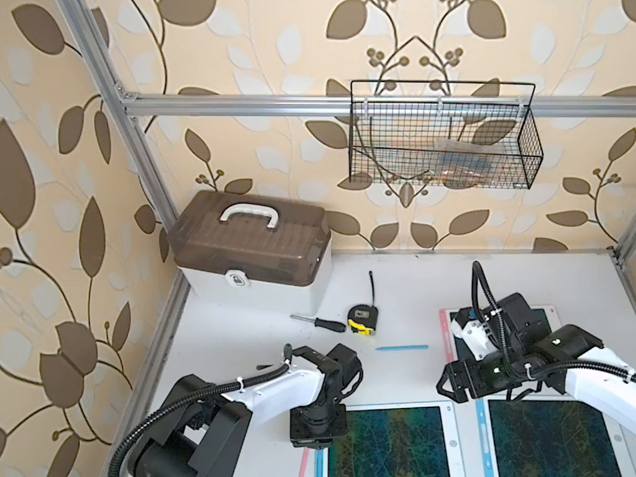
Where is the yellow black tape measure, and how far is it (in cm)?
(363, 320), 106.7 cm
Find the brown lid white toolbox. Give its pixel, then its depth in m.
(272, 254), 0.945 m
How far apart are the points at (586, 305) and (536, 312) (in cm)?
12.5
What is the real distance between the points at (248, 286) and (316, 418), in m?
0.38
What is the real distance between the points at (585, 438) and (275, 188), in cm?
87.5
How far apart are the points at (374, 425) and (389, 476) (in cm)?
10.3
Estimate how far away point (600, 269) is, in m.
1.21
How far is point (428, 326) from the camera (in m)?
1.07
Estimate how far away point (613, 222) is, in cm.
118.9
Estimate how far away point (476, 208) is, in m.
1.17
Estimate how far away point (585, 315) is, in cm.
109.9
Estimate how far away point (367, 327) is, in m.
1.05
